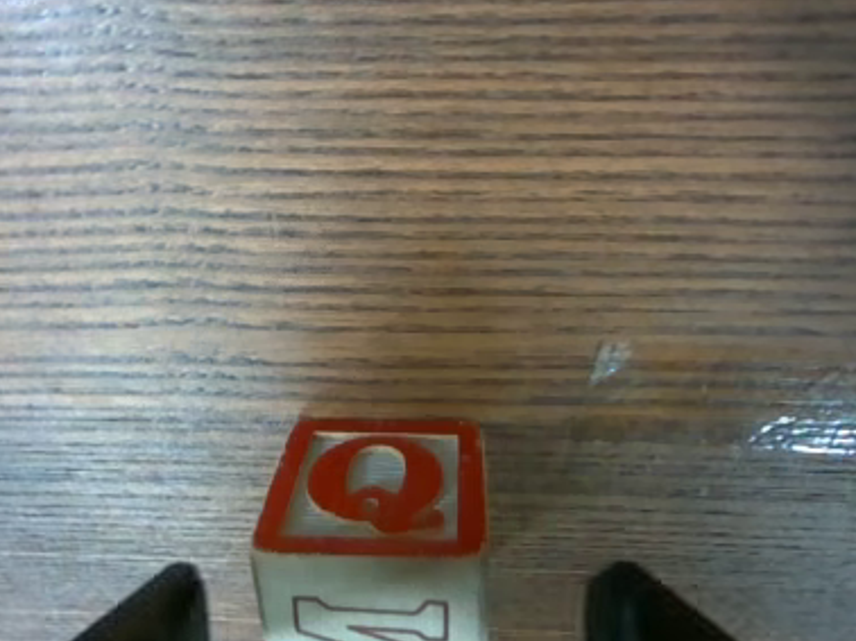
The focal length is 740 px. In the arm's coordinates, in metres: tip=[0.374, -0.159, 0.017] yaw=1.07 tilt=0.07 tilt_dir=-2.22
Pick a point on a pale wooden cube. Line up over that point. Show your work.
Pale wooden cube: pixel (370, 567)
Where the gripper would land: (401, 602)
Offset right in the picture: about -0.004 m
Offset up in the picture: about 0.009 m
Picture right, in the arm's axes = (cos(yaw), sin(yaw)) = (cos(1.07), sin(1.07)) = (0.480, 0.877)
Picture up, in the arm's axes = (-sin(yaw), cos(yaw)) = (-0.877, 0.480)
Move = offset right * picture right + offset up * picture up = -0.004 * (0.480, 0.877) + 0.009 * (-0.877, 0.480) = (-0.010, 0.001) m
New position = tip + move = (0.374, -0.159) + (-0.010, 0.001) = (0.364, -0.158) m
Distance to move = sqrt((-0.010)^2 + 0.001^2) = 0.010 m
Already lined up (within 0.02 m)? 0.010 < 0.02, so yes
